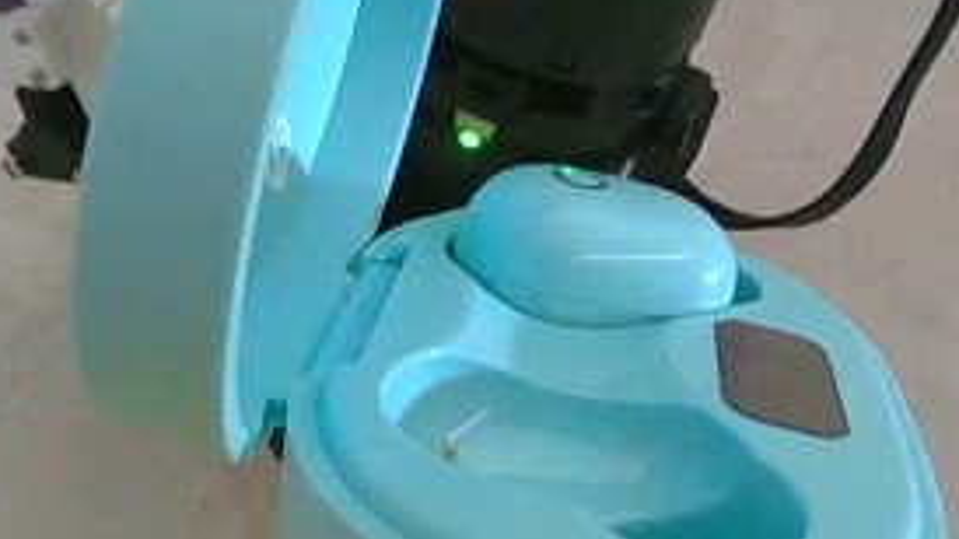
Q1. If the camera's view of one object were obstructed by the other after lining them up, which would be getting obstructed, the seated earbud seen at <603, 243> or the lid seen at <260, 103>?
[A] the lid
[B] the seated earbud
A1. [B] the seated earbud

Q2. Suppose the seated earbud seen at <603, 243> slid a tiny bit right within the picture. Would its on-screen distance from the lid seen at <260, 103> grow?
[A] no
[B] yes
A2. [B] yes

Q3. Should a rope on the lid seen at <260, 103> be pulled leftwards to centre it in the frame?
[A] yes
[B] no
A3. [B] no

